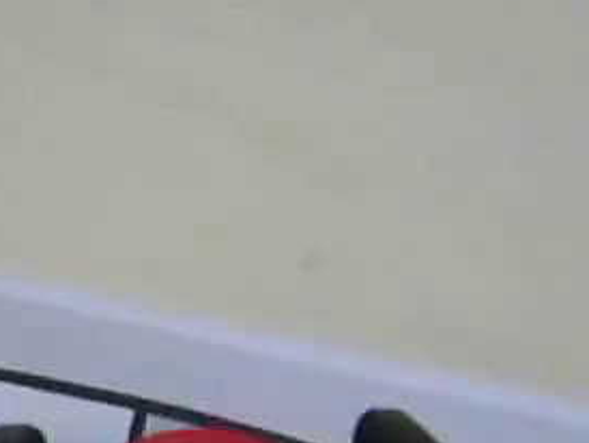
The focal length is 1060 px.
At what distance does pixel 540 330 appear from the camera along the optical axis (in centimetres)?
18.5

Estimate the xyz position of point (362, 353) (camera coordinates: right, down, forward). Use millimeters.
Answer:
(11, 22, 182)

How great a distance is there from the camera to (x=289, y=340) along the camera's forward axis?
0.598ft

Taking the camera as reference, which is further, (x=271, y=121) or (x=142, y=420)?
(x=271, y=121)

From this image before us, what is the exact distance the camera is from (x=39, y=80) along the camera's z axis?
19.9 centimetres

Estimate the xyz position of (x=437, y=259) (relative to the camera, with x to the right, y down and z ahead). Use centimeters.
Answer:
(2.4, 0.7, 18.9)

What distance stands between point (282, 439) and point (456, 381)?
30 mm

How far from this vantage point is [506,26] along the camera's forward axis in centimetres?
20.4

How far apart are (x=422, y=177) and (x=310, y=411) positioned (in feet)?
0.154

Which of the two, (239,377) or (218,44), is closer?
(239,377)

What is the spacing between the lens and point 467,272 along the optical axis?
18.8 centimetres

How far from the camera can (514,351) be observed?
0.183 meters

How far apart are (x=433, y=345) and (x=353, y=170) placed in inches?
1.35

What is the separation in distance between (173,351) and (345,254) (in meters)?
0.035

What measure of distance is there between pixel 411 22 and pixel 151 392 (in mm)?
85

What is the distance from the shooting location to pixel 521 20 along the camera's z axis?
205mm

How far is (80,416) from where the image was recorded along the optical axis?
0.177 meters

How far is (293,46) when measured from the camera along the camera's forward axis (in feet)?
0.665

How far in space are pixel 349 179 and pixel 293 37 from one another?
0.031 meters

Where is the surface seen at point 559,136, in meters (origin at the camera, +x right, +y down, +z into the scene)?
(0.046, -0.015, 0.197)
